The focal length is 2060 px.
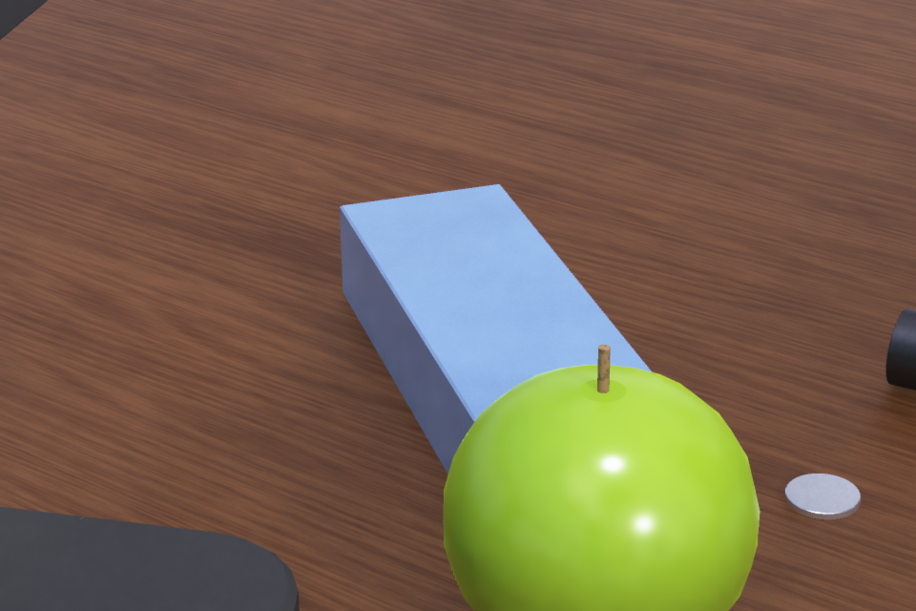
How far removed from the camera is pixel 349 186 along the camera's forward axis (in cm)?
67.2

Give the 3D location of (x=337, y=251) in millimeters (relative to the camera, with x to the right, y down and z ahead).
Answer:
(-37, -16, 630)

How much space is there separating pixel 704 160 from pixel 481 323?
0.19 metres

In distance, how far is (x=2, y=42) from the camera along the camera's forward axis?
0.80m

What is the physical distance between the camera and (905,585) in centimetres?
47.2

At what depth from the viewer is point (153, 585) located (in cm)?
45.7

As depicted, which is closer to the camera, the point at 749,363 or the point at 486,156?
the point at 749,363

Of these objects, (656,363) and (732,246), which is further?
(732,246)

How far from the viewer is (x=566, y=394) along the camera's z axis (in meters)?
0.43

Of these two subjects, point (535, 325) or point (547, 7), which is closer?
point (535, 325)

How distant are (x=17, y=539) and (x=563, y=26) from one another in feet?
1.30

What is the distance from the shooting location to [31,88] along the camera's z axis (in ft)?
2.47

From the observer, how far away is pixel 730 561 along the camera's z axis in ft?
1.38

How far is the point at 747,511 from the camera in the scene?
1.396 feet

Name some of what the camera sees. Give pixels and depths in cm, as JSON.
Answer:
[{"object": "coin", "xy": [822, 496], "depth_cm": 50.1}]

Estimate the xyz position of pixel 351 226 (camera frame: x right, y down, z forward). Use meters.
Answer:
(-0.030, -0.022, 0.580)

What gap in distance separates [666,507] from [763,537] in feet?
0.28

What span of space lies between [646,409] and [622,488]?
0.068 feet
